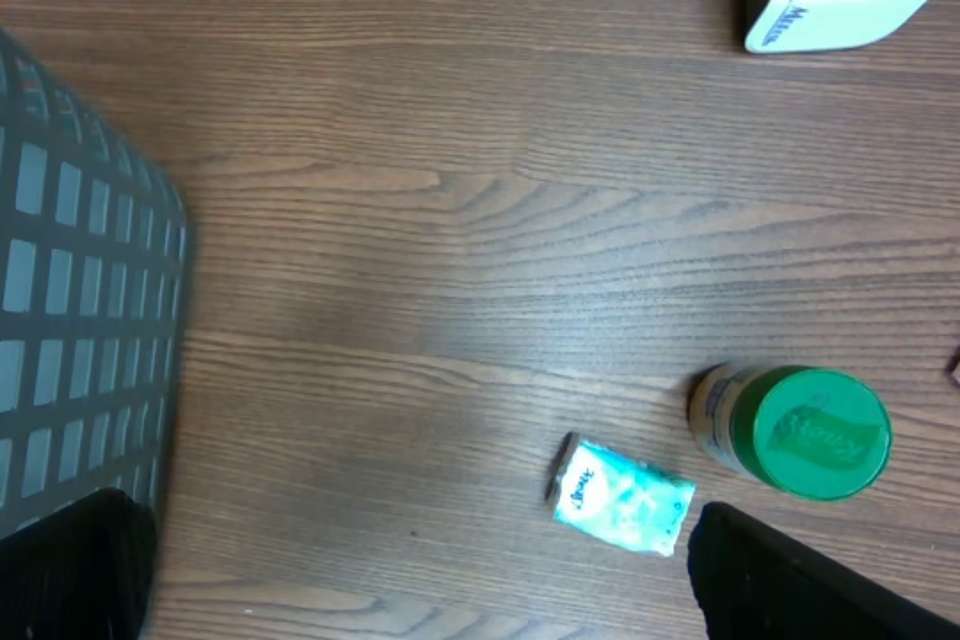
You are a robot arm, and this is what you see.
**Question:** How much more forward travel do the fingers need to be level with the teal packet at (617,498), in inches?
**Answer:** 7.5

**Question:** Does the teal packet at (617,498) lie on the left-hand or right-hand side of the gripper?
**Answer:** right

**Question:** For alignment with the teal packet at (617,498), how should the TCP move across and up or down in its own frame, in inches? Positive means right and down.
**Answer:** [4.7, 6.8]

